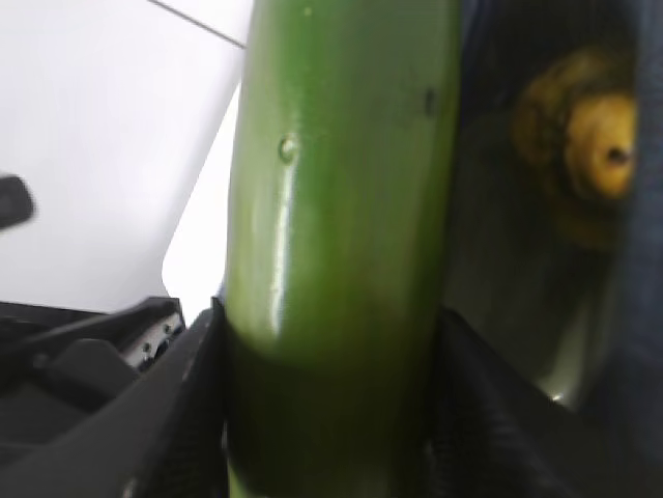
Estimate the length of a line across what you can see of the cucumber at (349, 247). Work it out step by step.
Physical span ≈ 4.1 cm
Edges: (228, 236), (442, 256)
Span in pixels = sqrt((442 - 228)^2 + (256 - 236)^2) = 215 px
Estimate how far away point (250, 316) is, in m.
0.092
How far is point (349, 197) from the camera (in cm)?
8.6
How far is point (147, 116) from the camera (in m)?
0.623
